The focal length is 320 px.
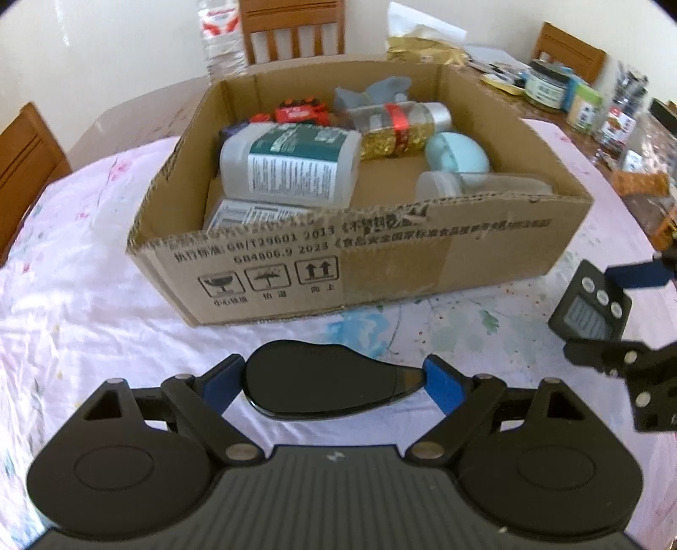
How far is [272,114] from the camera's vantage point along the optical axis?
11.93 inches

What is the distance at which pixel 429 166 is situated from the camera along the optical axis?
234 millimetres

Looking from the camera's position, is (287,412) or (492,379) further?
(287,412)

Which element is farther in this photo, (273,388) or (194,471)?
(273,388)

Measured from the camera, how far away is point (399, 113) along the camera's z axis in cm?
21.8

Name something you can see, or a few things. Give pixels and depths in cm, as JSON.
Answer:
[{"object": "open brown cardboard box", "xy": [381, 271], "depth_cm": 15.7}, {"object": "flowered tablecloth", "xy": [76, 296], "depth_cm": 19.4}, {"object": "glossy black teardrop-shaped plastic case", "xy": [328, 381], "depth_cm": 13.6}]

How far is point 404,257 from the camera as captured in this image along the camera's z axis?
0.490 feet

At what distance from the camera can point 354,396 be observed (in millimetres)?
131

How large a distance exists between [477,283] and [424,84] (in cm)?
24.9

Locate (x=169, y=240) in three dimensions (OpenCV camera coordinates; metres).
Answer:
(-0.071, -0.019, 0.121)

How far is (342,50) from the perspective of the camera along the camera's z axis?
3.027 feet

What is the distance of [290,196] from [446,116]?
0.519ft

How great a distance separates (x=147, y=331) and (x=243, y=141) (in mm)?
137

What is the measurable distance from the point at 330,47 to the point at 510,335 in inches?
46.73

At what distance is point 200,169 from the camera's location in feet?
0.701

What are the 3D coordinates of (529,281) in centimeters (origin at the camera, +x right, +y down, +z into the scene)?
(13.8, -0.2, 19.4)

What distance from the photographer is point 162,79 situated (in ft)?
3.030
